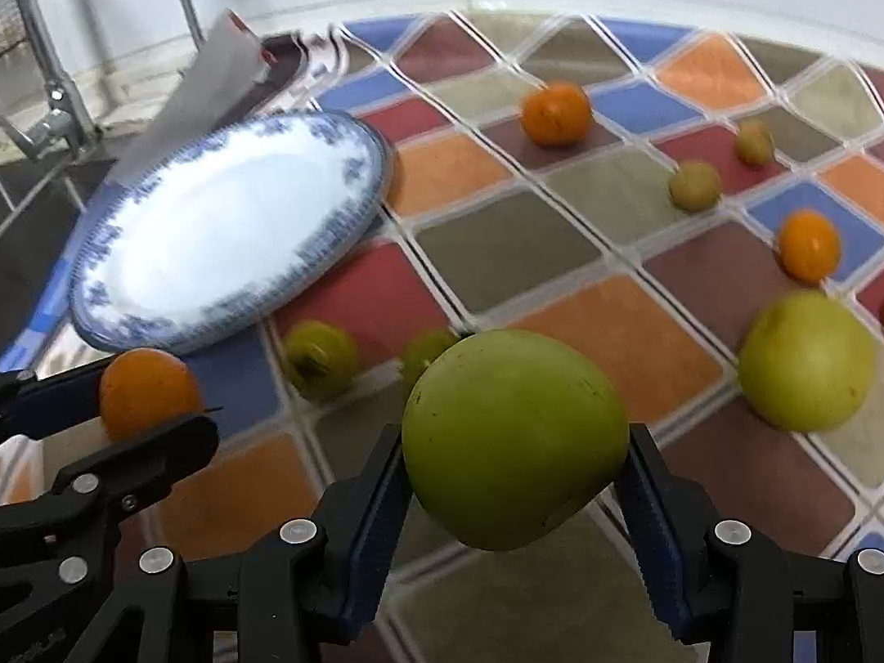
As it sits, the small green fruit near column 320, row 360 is 2.5 centimeters tall.
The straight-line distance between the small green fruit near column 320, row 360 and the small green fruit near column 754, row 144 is 25.6 centimeters.
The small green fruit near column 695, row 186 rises 2.2 centimeters from the work surface.
